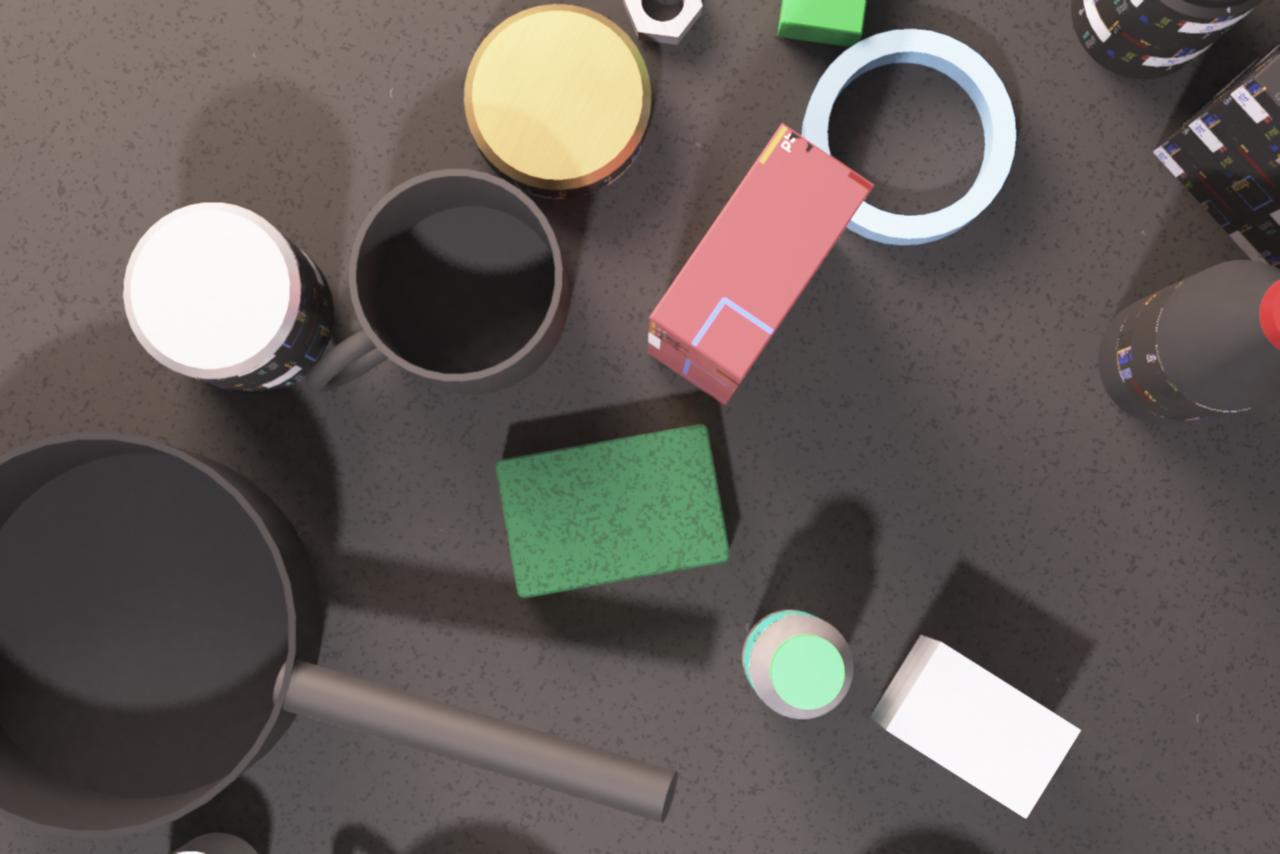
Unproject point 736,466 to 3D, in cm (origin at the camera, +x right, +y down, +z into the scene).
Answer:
(4.5, 1.8, 102.4)

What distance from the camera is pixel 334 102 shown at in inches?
40.62

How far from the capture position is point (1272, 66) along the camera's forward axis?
86.2 centimetres

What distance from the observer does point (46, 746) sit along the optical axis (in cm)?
101.3

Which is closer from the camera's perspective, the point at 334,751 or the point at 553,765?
the point at 553,765

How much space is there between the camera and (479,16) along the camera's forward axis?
103.4cm

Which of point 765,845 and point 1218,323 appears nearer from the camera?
point 1218,323

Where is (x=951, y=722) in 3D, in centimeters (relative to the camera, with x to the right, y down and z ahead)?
(13.4, 12.7, 95.0)

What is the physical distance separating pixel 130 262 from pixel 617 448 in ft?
0.75

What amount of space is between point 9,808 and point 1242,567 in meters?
0.56

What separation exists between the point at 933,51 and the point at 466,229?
23.0 cm

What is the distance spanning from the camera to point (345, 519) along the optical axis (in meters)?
1.02

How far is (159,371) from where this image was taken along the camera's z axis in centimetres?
102.6

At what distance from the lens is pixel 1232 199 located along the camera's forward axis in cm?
98.7

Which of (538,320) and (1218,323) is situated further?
(538,320)

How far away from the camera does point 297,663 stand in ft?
3.05

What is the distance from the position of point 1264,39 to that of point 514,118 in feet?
1.16

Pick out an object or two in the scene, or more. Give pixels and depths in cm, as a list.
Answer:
- mug (452,287): 102.3 cm
- can (228,299): 91.7 cm
